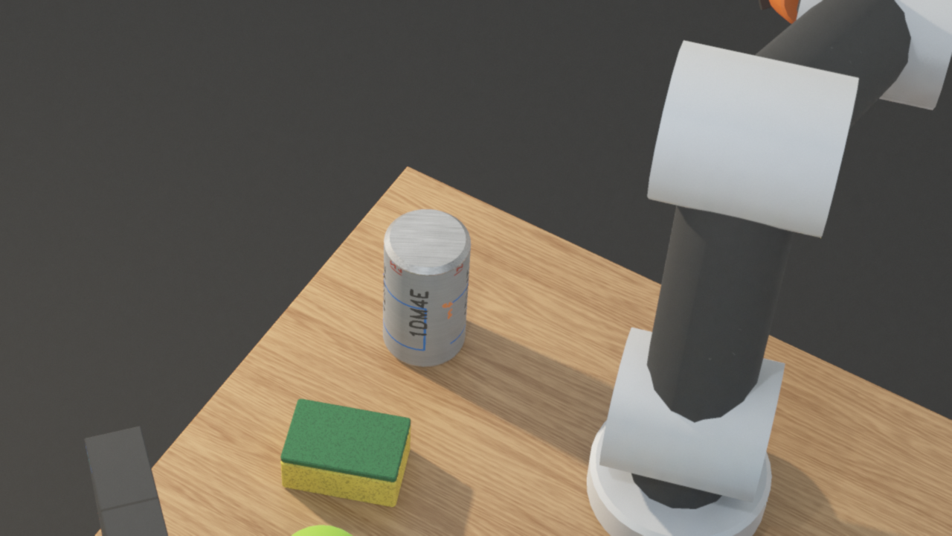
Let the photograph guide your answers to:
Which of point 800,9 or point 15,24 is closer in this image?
point 800,9

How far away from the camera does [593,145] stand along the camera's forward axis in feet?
9.299

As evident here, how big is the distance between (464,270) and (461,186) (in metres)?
1.248

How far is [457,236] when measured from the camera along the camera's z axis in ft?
5.017

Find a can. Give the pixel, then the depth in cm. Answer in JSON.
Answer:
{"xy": [425, 286], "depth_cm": 151.9}

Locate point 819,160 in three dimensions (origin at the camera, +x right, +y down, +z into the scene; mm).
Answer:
(211, -66, 1232)

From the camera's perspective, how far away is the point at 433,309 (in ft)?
5.055

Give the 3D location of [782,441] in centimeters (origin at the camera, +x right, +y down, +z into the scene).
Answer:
(23.9, 13.5, 156.9)

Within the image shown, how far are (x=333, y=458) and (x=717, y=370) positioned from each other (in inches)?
11.97

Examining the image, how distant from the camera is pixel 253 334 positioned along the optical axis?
259.3cm

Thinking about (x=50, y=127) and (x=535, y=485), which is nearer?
(x=535, y=485)

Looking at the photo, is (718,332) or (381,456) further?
(381,456)

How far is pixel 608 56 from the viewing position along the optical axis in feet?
9.680

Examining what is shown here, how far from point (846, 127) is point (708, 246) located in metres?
0.127

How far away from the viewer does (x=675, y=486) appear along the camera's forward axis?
1462 mm

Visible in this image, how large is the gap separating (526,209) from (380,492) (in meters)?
1.283

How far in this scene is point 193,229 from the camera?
270.2 centimetres

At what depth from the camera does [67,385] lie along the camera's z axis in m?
2.528
